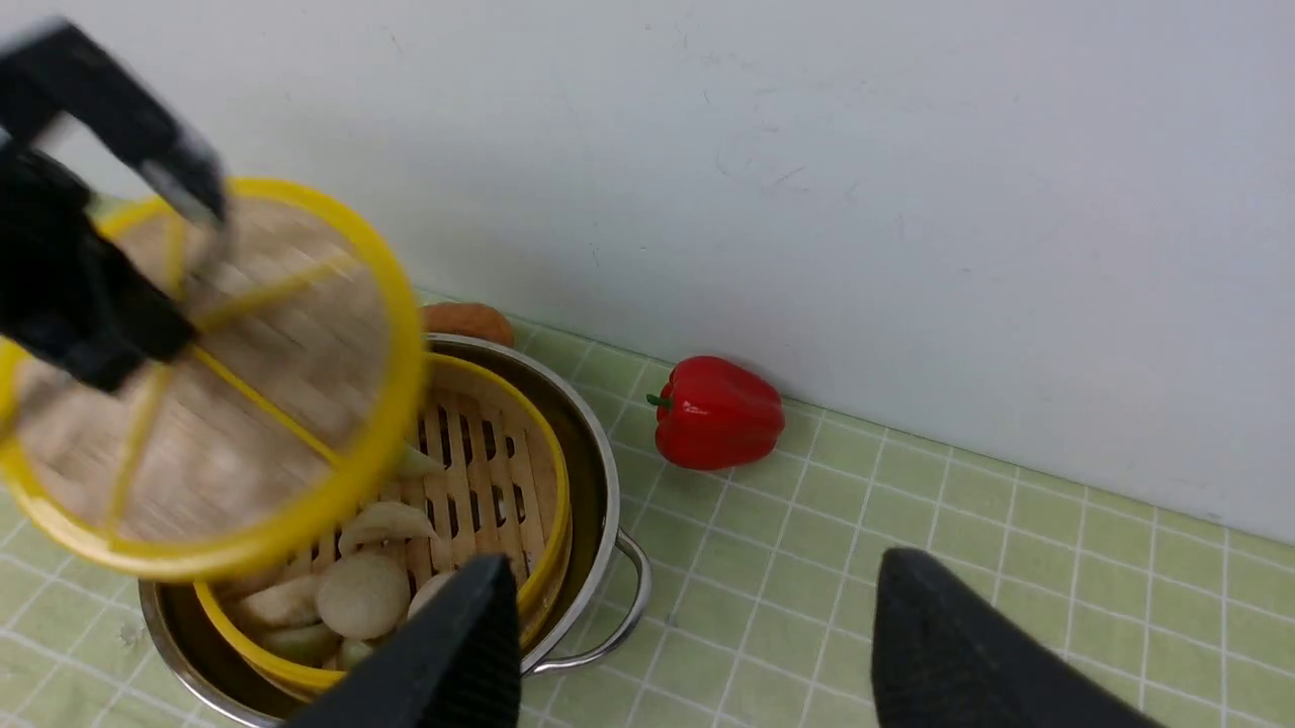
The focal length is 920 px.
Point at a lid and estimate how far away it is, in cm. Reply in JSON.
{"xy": [182, 476], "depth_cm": 44.7}
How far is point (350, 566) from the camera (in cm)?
51.4
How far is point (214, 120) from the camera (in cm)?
70.2
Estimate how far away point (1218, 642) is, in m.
0.586
